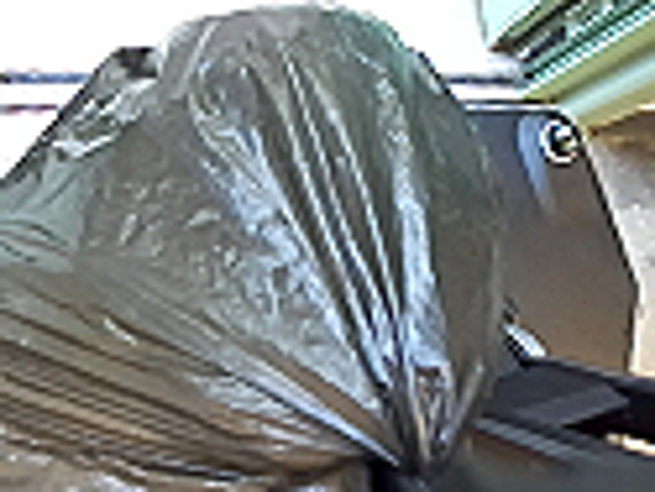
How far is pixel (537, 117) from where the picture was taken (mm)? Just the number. 607
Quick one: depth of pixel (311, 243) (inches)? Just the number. 5.3
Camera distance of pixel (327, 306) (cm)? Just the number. 12.9
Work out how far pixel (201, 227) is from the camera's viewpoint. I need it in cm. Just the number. 14.2
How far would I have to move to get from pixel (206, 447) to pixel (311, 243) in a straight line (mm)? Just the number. 62
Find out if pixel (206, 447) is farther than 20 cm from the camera Nope.
